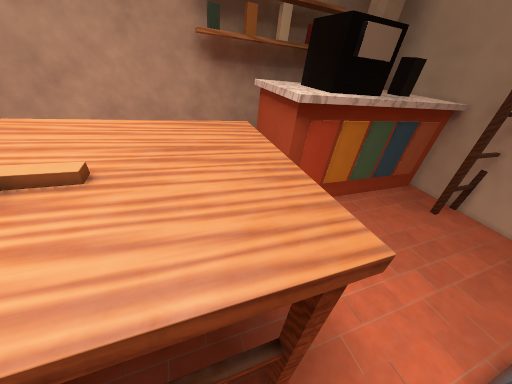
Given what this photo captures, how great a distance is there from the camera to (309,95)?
1233 millimetres

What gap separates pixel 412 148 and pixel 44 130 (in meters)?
2.583

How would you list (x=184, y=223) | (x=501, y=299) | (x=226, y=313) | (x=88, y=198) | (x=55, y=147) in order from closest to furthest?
(x=226, y=313), (x=184, y=223), (x=88, y=198), (x=55, y=147), (x=501, y=299)

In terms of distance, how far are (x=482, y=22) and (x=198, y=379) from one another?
3.069 meters

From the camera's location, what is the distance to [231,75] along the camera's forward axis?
2.234m

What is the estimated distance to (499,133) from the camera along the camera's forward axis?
5.504 ft

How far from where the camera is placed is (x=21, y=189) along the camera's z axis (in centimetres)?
36.9

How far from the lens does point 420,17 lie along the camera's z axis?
2103 millimetres

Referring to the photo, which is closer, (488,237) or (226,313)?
(226,313)

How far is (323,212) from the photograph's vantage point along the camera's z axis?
40.4 centimetres

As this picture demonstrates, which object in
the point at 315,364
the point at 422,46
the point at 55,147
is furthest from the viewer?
the point at 422,46

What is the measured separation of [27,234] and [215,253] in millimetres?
272

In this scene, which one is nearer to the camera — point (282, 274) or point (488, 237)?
point (282, 274)

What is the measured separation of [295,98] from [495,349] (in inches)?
65.22

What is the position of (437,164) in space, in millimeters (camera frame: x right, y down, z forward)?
(1918, -291, 2106)

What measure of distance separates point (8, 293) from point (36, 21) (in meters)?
2.450

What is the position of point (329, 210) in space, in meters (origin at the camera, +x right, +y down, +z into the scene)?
(0.152, 0.038, 0.412)

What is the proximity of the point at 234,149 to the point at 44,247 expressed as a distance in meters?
0.473

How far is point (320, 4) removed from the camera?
1.957 meters

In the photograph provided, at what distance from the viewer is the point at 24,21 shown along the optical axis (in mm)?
1544

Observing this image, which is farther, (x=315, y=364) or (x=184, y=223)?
(x=315, y=364)

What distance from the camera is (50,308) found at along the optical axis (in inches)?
8.39

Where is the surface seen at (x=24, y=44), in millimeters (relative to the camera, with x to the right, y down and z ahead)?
(-1865, -1188, 1606)
